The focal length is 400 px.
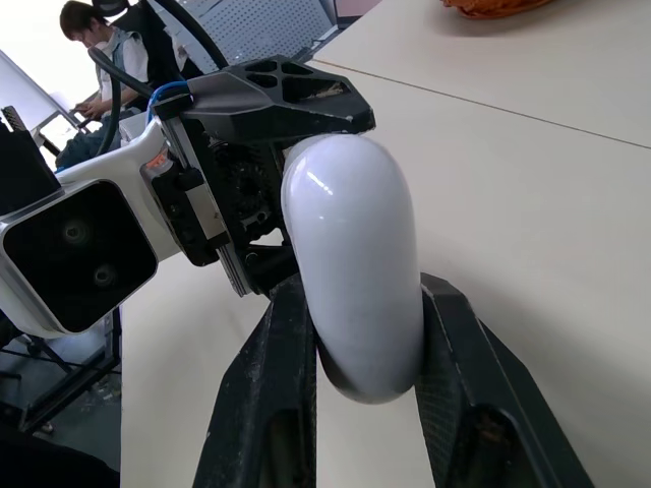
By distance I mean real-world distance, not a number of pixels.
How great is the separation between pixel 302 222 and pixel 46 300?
113 mm

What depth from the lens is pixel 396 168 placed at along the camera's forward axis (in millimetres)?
71

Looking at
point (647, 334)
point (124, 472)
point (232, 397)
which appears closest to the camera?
point (232, 397)

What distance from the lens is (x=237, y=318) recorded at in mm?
312

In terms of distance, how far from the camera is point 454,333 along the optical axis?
66 millimetres

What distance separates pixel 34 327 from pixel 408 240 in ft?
0.45

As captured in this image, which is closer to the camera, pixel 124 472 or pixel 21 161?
pixel 21 161

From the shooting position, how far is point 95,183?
138mm

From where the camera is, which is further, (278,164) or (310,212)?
(278,164)

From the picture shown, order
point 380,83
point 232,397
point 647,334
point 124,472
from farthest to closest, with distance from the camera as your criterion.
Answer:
point 380,83, point 124,472, point 647,334, point 232,397

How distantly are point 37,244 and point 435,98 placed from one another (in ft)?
1.16

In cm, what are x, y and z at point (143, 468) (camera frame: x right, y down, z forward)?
(-12.4, 15.0, 26.1)

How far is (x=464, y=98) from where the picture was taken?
35.7cm

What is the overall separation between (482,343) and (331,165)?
1.53 inches

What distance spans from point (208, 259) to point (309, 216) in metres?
0.10

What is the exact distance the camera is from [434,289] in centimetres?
7.8

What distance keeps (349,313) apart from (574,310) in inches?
6.74

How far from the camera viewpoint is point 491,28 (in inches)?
16.16

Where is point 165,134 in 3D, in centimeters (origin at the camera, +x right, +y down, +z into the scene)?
(-5.8, -3.9, 13.9)

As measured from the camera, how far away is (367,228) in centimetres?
6.4

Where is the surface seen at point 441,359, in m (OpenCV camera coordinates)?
(0.019, 0.019, 0.066)

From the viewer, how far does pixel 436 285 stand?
80 mm

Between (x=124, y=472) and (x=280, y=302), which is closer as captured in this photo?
(x=280, y=302)
